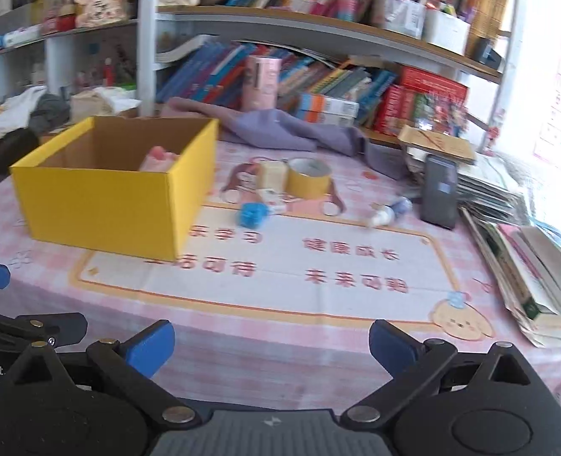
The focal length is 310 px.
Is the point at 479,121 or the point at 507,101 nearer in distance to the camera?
the point at 507,101

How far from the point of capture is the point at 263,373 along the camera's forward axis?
1.080 ft

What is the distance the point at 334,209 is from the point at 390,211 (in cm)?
9.4

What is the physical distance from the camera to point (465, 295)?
0.389 m

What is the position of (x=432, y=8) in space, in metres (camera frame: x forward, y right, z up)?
(0.562, 0.371, 0.542)

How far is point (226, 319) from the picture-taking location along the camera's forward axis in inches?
12.27

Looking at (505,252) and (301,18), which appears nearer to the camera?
(505,252)

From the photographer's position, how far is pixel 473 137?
0.806 m

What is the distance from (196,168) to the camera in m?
0.407

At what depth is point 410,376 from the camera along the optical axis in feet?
0.222

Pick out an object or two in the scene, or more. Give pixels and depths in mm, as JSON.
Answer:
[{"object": "blue block", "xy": [253, 214], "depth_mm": 440}, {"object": "shelf books", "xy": [323, 82], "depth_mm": 773}, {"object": "yellow box", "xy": [113, 195], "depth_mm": 313}]

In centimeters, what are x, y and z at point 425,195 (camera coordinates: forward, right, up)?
(55.8, 27.9, 6.5)

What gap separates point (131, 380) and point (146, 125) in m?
0.503

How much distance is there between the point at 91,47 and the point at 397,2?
3.489ft

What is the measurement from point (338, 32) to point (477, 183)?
0.513 meters

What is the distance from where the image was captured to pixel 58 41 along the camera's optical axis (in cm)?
72.0

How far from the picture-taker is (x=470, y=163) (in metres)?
0.586

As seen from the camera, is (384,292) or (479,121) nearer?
(384,292)
